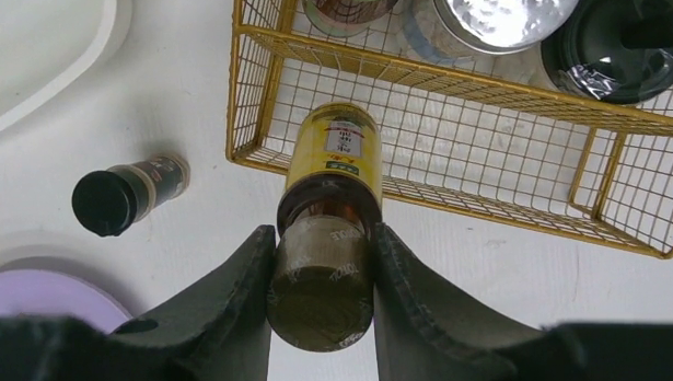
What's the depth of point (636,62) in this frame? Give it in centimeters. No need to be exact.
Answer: 22
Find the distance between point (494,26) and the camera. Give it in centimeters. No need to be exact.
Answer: 18
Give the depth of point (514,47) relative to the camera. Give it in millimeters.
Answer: 184
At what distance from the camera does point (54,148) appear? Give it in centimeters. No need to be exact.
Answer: 39
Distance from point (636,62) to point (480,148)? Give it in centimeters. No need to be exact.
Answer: 16
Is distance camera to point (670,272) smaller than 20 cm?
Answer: nope
